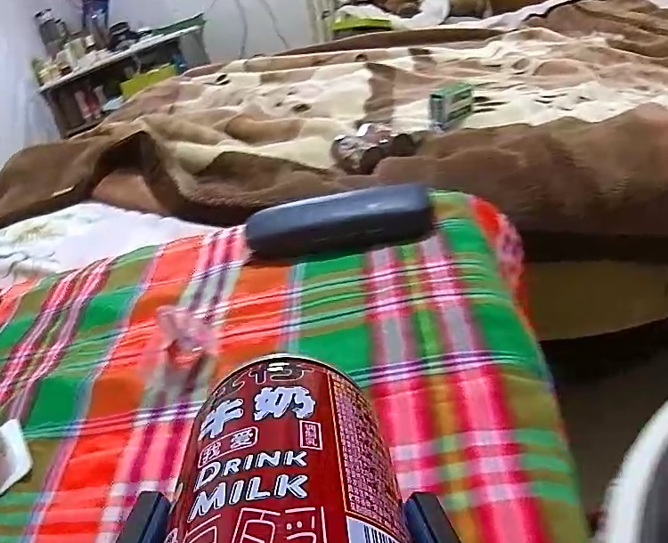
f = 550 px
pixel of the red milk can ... 289,538
